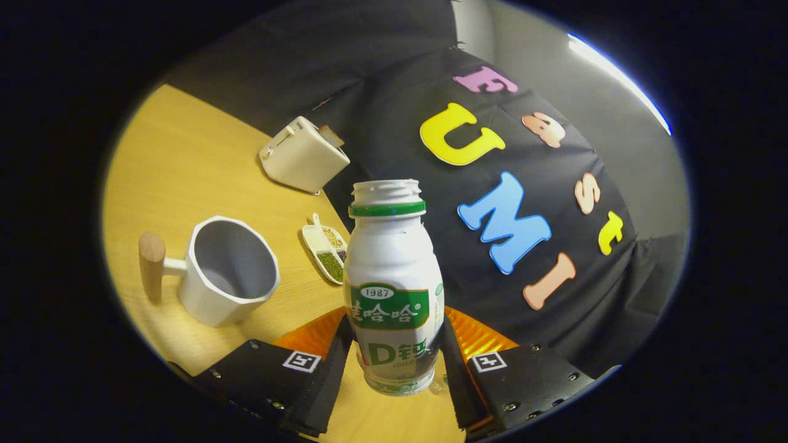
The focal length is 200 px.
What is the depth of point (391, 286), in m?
0.087
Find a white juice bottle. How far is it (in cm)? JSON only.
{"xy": [392, 283], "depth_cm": 8.7}
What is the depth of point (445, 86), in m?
0.821
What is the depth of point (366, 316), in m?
0.091
